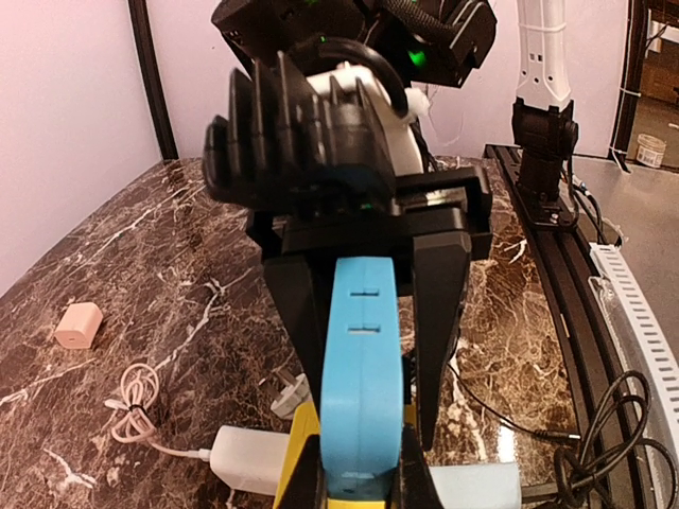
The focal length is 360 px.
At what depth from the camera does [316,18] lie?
13.0cm

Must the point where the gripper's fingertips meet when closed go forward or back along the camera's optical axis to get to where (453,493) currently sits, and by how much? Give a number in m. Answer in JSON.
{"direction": "forward", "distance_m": 0.030}

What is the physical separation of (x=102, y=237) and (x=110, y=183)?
0.735ft

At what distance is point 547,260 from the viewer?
1.178 feet

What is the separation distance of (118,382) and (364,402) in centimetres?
29.8

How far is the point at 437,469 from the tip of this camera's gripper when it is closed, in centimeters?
7.1

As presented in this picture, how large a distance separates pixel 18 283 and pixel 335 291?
0.574 meters

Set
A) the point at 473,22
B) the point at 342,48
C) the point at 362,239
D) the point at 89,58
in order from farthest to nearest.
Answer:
the point at 89,58, the point at 473,22, the point at 362,239, the point at 342,48

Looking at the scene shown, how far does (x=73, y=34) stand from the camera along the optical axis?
0.479 metres

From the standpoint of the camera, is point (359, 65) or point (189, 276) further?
point (189, 276)

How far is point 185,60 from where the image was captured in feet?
2.261

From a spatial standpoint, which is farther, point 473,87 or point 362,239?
point 473,87

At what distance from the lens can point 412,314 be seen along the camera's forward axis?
0.321 metres

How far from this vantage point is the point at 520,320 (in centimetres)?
29.7

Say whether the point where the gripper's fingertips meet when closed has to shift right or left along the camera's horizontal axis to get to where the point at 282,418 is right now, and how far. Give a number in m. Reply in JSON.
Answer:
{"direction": "left", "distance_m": 0.037}

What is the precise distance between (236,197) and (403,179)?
79 mm

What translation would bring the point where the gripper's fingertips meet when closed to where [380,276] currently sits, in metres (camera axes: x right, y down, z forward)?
(0.011, -0.049, 0.003)

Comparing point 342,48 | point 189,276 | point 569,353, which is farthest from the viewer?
point 189,276

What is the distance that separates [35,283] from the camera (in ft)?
1.336

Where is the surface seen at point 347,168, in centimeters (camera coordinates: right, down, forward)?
(0.3, -1.6, 6.3)

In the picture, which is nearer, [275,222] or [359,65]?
[359,65]

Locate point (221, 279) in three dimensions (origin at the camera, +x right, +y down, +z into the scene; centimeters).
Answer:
(-11.9, 2.5, 38.4)

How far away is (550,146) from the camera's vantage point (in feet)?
1.290

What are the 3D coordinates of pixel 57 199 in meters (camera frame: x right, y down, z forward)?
(-0.492, -0.101, 0.524)

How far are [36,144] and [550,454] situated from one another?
0.721 meters

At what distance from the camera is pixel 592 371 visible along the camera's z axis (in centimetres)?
23.9

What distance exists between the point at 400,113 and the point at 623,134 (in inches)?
29.49
